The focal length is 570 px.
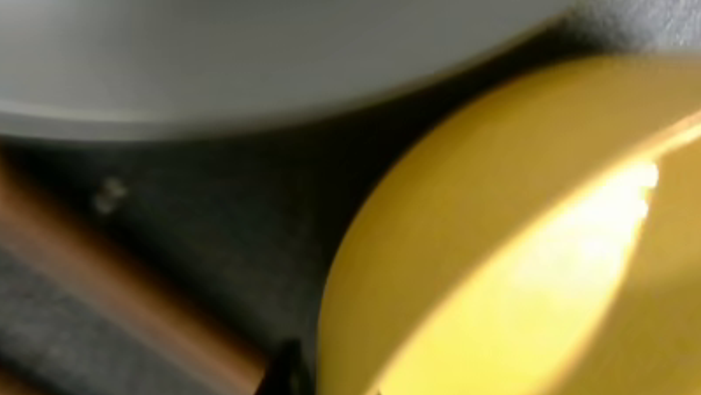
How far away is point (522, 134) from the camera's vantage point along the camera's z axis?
0.274 feet

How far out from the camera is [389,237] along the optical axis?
90mm

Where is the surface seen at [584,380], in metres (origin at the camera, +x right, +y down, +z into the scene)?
(0.050, 0.039, 0.127)

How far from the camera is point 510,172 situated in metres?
0.078

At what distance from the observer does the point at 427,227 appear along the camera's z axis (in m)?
0.083

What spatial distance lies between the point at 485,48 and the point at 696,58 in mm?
40

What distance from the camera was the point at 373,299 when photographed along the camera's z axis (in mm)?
85

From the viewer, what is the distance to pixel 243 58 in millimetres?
88

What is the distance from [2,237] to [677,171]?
12.1cm

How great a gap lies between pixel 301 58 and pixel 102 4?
31 millimetres

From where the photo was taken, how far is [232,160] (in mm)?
97

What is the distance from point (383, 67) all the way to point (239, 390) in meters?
0.076

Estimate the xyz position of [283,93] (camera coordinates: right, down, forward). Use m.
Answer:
(-0.011, -0.017, 0.093)

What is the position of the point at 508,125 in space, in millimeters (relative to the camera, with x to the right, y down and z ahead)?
(24, -11, 88)

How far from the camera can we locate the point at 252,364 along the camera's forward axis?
122mm

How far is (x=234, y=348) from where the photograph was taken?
4.67 inches

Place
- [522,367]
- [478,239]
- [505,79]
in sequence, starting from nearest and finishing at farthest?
[478,239] < [505,79] < [522,367]

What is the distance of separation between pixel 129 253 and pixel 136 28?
41mm

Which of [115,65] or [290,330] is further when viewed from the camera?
[290,330]

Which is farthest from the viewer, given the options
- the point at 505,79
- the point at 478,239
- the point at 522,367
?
the point at 522,367

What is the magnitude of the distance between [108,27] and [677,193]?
0.105 metres

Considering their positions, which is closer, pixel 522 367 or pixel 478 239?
pixel 478 239
